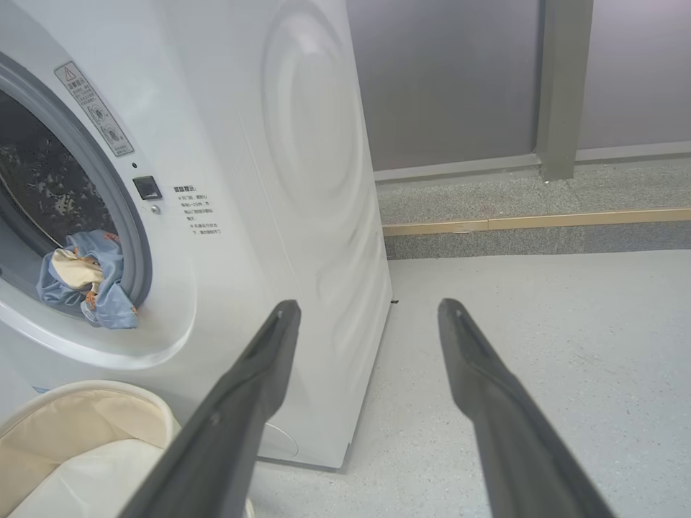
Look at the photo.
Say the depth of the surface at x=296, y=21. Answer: 41.3 centimeters
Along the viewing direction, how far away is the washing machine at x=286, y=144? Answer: 39.5 centimeters
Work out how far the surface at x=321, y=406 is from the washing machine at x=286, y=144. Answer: 32.9 centimeters
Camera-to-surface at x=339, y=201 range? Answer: 53.4 centimeters
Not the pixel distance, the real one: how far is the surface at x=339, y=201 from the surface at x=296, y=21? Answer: 23.2 centimeters
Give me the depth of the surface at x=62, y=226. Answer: 55.9 centimeters
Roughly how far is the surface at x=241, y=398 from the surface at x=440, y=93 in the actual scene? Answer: 111.5 centimeters
